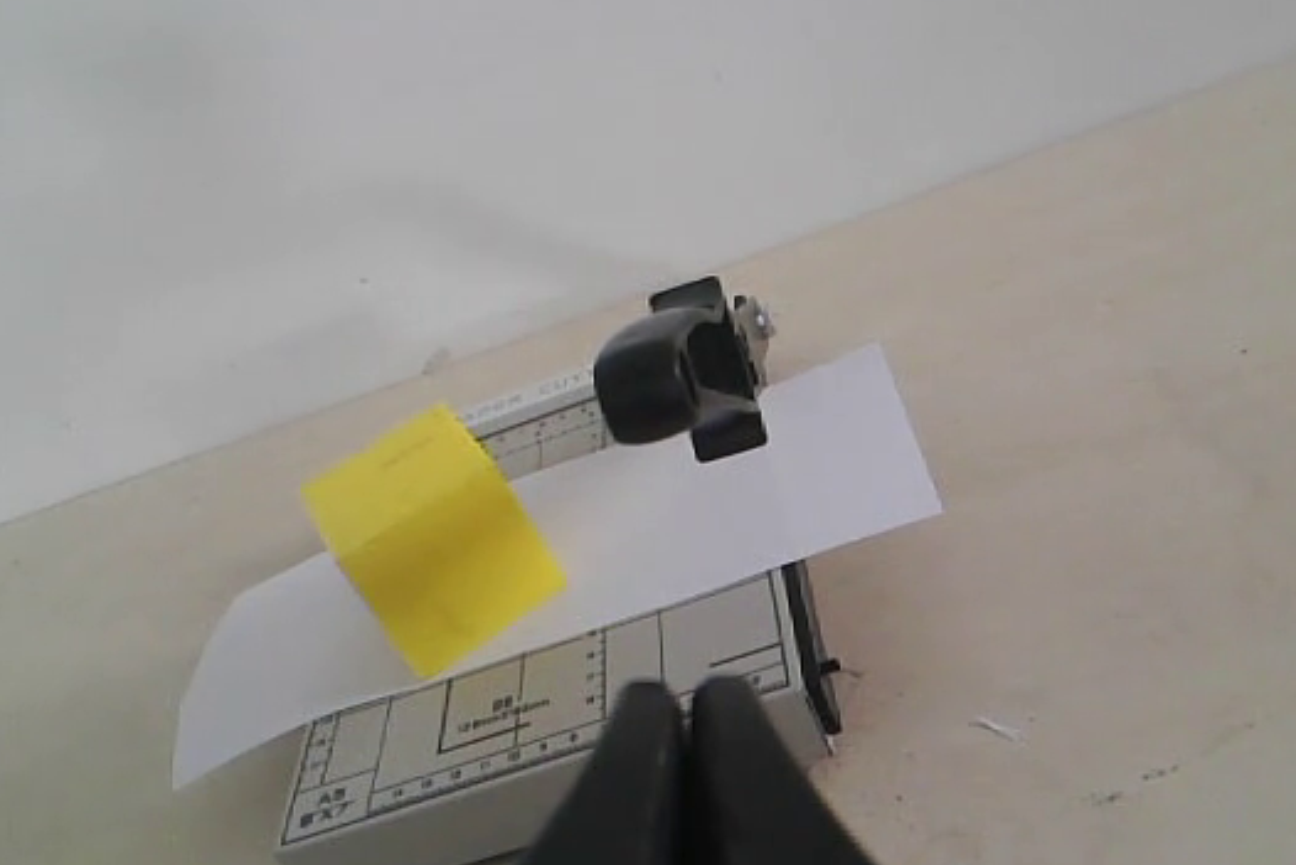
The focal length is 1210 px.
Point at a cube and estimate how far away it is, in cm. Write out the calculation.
Location: (429, 533)
Edge pixels: (372, 446), (496, 632)
Span in the image = sqrt((496 - 372)^2 + (632 - 446)^2) = 224 px
True span ≈ 8.1 cm
Distance = focal length * true span / span in the image = 1210 * 8.1 / 224 = 43.8 cm
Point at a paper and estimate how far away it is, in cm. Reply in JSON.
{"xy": [720, 506], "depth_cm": 43.9}
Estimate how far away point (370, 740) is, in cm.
41.1
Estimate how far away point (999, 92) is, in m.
0.621
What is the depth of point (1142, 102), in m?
0.627
